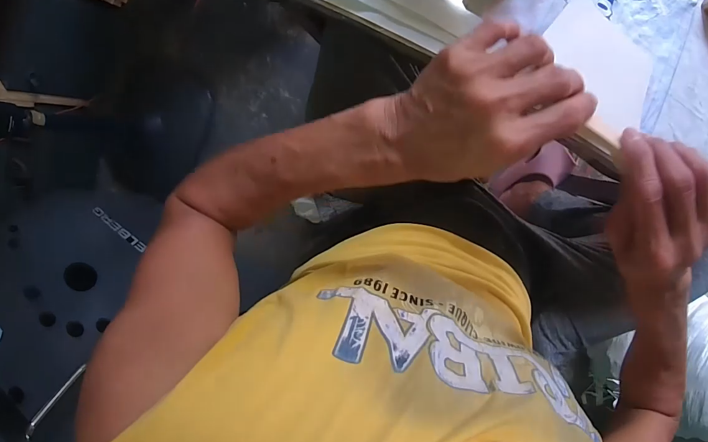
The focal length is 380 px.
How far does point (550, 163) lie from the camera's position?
0.705m

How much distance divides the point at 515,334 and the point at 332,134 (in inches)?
10.53

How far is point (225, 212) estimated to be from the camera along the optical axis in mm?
317

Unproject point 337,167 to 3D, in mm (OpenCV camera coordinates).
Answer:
(-12, -38, 267)

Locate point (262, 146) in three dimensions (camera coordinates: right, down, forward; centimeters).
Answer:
(-7.3, -5.7, 29.3)

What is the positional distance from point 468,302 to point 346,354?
14.0 centimetres

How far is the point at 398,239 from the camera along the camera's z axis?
428mm

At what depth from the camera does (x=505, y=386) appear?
0.233m

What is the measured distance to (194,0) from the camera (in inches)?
42.98

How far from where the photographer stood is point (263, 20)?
1078 millimetres

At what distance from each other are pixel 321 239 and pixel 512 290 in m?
0.265

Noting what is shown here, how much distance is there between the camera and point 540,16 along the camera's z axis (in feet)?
0.918

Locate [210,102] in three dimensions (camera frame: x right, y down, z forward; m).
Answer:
(-0.471, -0.363, 1.131)

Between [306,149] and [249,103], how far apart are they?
0.952m

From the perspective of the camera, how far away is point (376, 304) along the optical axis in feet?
0.909

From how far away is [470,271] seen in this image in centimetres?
39.6
